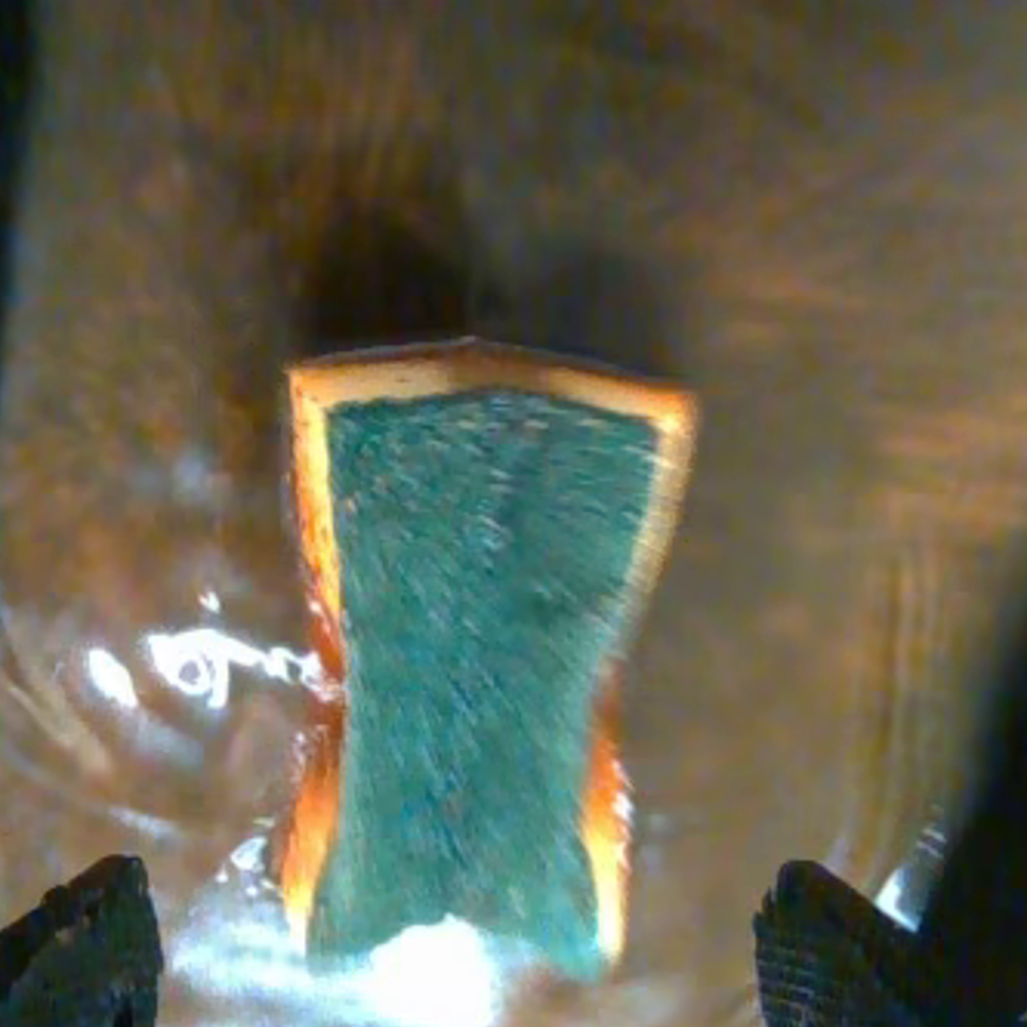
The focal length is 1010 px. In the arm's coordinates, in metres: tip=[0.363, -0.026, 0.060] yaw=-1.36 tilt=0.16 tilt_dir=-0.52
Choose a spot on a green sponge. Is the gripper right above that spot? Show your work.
Green sponge: at (488, 461)
Going straight down, the gripper lands at: (418, 697)
Error right in the picture ≈ 0.009 m
Error up in the picture ≈ 0.033 m
Picture right, in the arm's axes = (cos(yaw), sin(yaw)) = (cos(-1.36), sin(-1.36)) = (0.209, -0.978)
Picture up, in the arm's axes = (-sin(yaw), cos(yaw)) = (0.978, 0.209)
Move = error right * picture right + error up * picture up = 0.009 * (0.209, -0.978) + 0.033 * (0.978, 0.209) = (0.034, -0.002) m
New position = tip + move = (0.363, -0.026) + (0.034, -0.002) = (0.397, -0.028) m
Distance to move = sqrt(0.034^2 + (-0.002)^2) = 0.034 m
Lined up (within 0.02 m)? 0.034 >= 0.02, so no
